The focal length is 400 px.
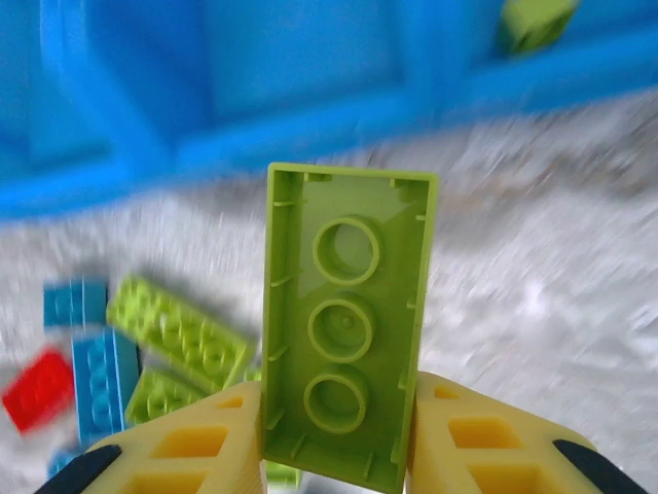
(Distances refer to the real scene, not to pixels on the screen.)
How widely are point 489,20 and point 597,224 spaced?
13.5cm

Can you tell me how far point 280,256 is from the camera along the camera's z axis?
85mm

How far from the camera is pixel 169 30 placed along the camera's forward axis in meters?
0.235

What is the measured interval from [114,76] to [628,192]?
0.269 m

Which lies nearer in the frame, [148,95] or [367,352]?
[367,352]

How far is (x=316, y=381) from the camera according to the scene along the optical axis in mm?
84

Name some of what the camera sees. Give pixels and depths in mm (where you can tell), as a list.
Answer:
- yellow-green brick (349,310): 85 mm
- blue tray (257,114)

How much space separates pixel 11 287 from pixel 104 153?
0.401 feet

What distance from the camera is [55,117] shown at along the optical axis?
0.991ft

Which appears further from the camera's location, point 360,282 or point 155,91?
point 155,91

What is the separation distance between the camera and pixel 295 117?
0.205 metres

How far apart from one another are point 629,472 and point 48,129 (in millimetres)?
431

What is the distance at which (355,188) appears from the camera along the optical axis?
8.1 cm

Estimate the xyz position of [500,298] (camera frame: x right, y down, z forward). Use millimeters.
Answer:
(96, 29, 226)

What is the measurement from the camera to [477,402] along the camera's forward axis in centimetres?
7.6

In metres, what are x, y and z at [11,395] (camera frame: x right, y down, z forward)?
(-0.205, 0.095, 0.256)

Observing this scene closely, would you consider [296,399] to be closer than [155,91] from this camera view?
Yes

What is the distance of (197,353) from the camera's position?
0.777 ft
